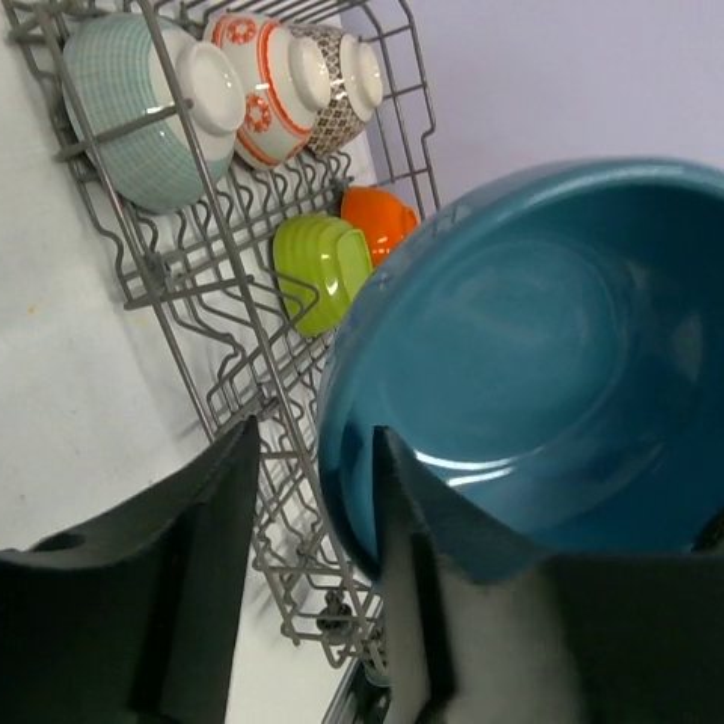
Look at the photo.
### Depth check: is the blue bowl seen at x=590, y=340 closer to or farther from the camera than the green bowl seen at x=322, y=252 is? Pick closer or farther.
[A] farther
[B] closer
B

### From the camera's point of view, does the teal bowl seen at x=118, y=74 need to move closer or farther to get to the green bowl seen at x=322, y=252?
[A] farther
[B] closer
A

### right or left: to end up in the horizontal centre of the frame, which way does the blue bowl seen at x=590, y=340 move?
[A] right
[B] left
B

### For the green bowl seen at x=322, y=252 to end up at the teal bowl seen at x=118, y=74, does it shift right or left?
[A] left
[B] right
A

### If the teal bowl seen at x=118, y=74 were slid to the blue bowl seen at x=590, y=340, which way would it move in the image, down or up?
[A] down
[B] up
A

### Image question: is the teal bowl seen at x=118, y=74 up or down from the green bowl seen at x=322, y=252?
[A] up
[B] down
A

